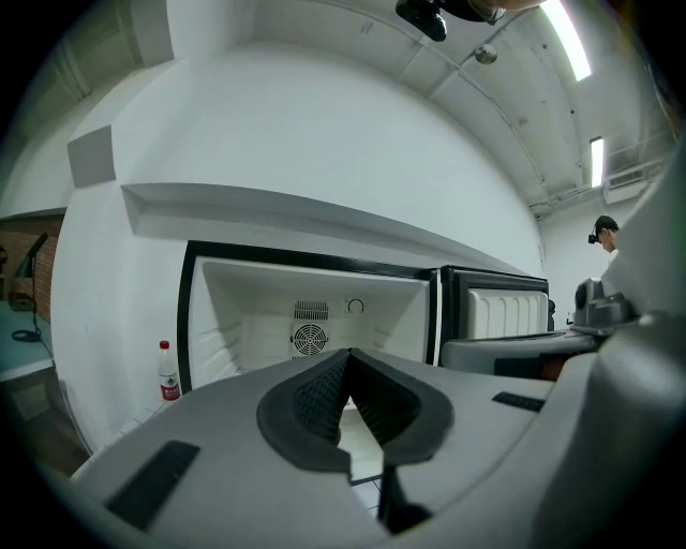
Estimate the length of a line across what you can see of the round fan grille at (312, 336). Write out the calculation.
Physical span ≈ 8.3 cm
Edges: (298, 351), (321, 328)
Apparent span = sqrt((321 - 298)^2 + (351 - 328)^2) = 33 px
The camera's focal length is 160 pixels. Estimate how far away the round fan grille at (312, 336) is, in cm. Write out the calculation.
Depth = focal length * physical span / apparent span = 160 * 8.3 / 33 = 40.2 cm
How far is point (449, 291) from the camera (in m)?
0.228
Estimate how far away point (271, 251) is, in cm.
20.6
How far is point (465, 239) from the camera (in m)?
0.734
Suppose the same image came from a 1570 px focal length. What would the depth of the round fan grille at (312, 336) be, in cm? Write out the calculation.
Depth = focal length * physical span / apparent span = 1570 * 8.3 / 33 = 394.9 cm
